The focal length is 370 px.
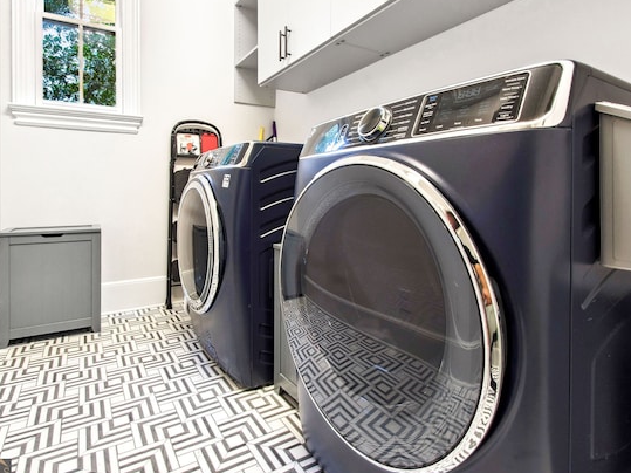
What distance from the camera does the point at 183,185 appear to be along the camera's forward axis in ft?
8.58

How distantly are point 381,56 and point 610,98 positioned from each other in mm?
1423

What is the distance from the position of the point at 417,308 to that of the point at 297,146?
101 cm

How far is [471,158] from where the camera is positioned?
0.58 m

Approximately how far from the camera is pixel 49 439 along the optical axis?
3.87 ft

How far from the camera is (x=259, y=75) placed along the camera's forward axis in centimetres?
223

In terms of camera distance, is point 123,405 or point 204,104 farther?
point 204,104

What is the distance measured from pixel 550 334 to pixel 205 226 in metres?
1.39

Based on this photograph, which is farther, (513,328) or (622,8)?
(622,8)

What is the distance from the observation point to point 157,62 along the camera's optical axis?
8.35ft

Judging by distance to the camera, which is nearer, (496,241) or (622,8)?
(496,241)

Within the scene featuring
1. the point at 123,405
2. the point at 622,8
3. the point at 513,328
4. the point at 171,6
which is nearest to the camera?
the point at 513,328

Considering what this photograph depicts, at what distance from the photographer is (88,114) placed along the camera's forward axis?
2.31 metres

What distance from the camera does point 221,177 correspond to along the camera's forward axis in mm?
1501

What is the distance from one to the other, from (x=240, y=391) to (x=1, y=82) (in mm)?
2246

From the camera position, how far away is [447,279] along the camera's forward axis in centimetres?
62

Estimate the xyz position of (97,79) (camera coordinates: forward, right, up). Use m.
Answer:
(2.43, -1.47, 1.06)

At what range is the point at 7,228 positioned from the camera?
213 centimetres

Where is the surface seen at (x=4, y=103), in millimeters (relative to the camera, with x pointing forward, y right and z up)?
(2108, -1824, 778)

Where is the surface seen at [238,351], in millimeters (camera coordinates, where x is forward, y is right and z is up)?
(1466, -312, -463)

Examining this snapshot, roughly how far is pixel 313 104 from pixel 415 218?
78.6 inches

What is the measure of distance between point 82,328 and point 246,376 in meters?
1.30

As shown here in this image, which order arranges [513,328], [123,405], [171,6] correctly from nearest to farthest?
[513,328], [123,405], [171,6]
